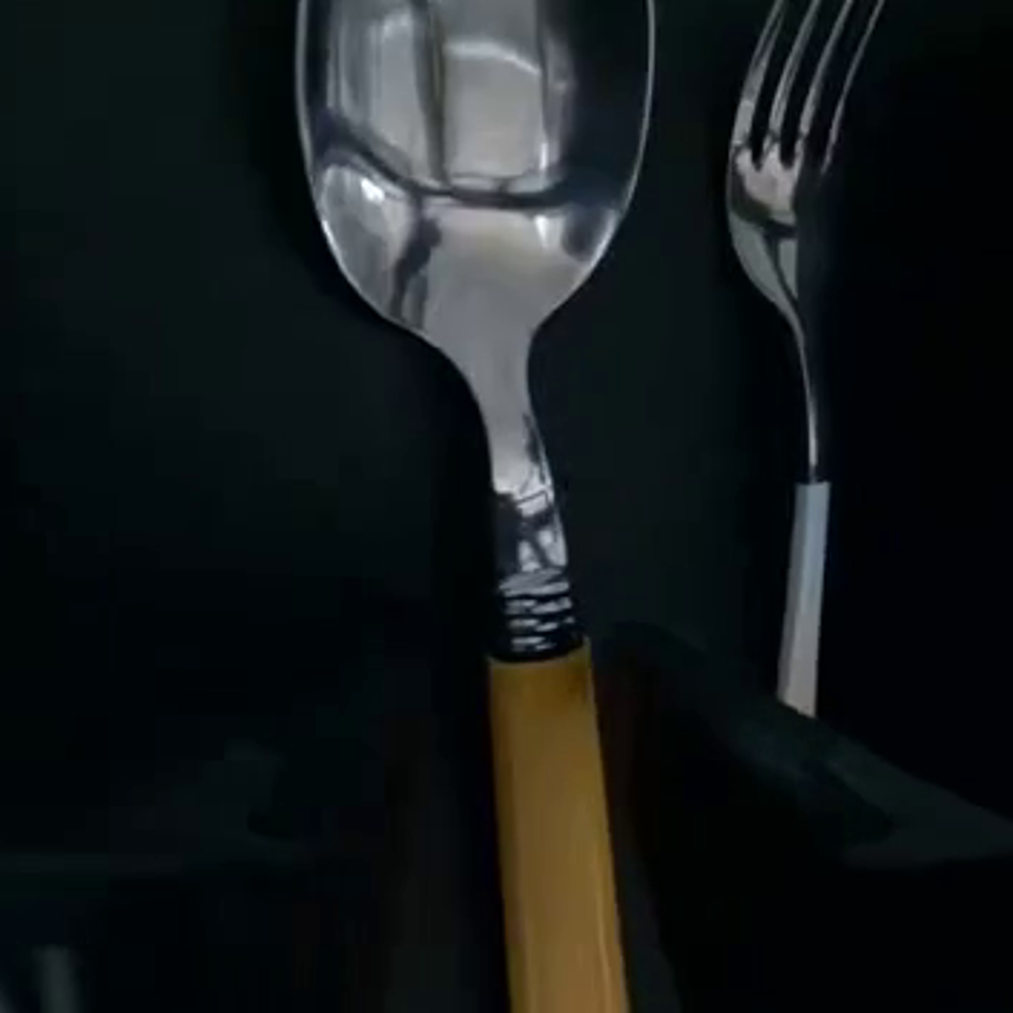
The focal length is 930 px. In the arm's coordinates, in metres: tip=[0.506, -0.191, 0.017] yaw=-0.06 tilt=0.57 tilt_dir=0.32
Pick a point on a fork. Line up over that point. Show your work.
Fork: at (793, 297)
Going straight down, the gripper lands at: (523, 667)
Gap right in the image ≈ 0.046 m
Gap up in the image ≈ 0.044 m
Image right, in the arm's axes = (cos(yaw), sin(yaw)) = (cos(-0.06), sin(-0.06)) = (0.998, -0.060)
Image up, in the arm's axes = (-sin(yaw), cos(yaw)) = (0.060, 0.998)
Move = gap right × image right + gap up × image up = 0.046 × (0.998, -0.060) + 0.044 × (0.060, 0.998) = (0.049, 0.041) m
Goal = tip + move = (0.506, -0.191) + (0.049, 0.041) = (0.555, -0.150) m
Length of the move = √(0.049² + 0.041²) = 0.064 m
Lined up before the move (within 0.02 m)? 0.064 ≥ 0.02, so no
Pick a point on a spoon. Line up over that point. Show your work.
Spoon: at (500, 411)
Going straight down, the gripper lands at: (523, 667)
Gap right in the image ≈ -0.002 m
Gap up in the image ≈ 0.030 m
Image right, in the arm's axes = (cos(yaw), sin(yaw)) = (cos(-0.06), sin(-0.06)) = (0.998, -0.060)
Image up, in the arm's axes = (-sin(yaw), cos(yaw)) = (0.060, 0.998)
Move = gap right × image right + gap up × image up = -0.002 × (0.998, -0.060) + 0.030 × (0.060, 0.998) = (0.000, 0.030) m
Goal = tip + move = (0.506, -0.191) + (0.000, 0.030) = (0.506, -0.161) m
Length of the move = √(0.000² + 0.030²) = 0.030 m
Lined up before the move (within 0.02 m)? 0.030 ≥ 0.02, so no
